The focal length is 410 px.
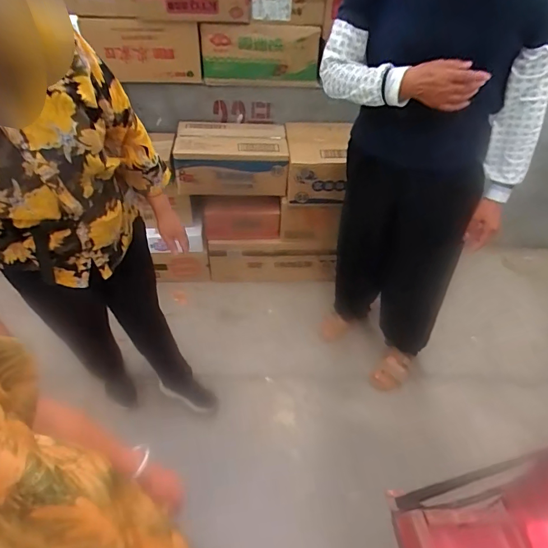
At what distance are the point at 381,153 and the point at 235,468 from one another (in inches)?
43.06

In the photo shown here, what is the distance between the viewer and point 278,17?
1334mm

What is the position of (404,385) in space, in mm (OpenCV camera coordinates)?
(476, 406, 1506)

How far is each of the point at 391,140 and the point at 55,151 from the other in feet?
2.783

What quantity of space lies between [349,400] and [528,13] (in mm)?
1203

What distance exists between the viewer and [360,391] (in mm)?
1513

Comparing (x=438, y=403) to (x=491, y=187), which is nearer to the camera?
(x=491, y=187)

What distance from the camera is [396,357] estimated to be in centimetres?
158.3

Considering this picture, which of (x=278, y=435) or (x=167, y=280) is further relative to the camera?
(x=167, y=280)

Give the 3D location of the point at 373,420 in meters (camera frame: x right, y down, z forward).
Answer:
(0.340, 0.501, 1.415)

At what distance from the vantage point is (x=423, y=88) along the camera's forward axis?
0.848 metres

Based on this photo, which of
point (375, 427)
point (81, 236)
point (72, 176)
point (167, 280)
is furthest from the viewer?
point (167, 280)

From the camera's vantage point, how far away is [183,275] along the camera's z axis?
190.6cm

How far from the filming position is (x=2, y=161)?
2.343ft

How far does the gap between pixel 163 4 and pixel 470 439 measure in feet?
6.052

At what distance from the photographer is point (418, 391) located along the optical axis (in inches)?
58.68

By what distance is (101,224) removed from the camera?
0.892m

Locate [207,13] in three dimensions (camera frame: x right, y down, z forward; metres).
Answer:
(-0.232, -0.913, 1.449)

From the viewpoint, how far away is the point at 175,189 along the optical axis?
1.607m

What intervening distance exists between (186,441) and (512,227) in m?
1.786

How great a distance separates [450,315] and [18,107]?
1801mm

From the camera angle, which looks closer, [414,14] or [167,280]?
[414,14]

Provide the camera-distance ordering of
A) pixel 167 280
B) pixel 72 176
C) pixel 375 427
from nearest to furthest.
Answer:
pixel 72 176 → pixel 375 427 → pixel 167 280
